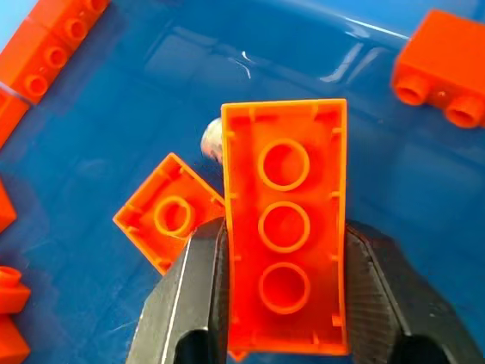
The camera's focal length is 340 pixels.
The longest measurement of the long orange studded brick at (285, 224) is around 6.5 cm.
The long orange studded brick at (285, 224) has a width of 3.0 cm.
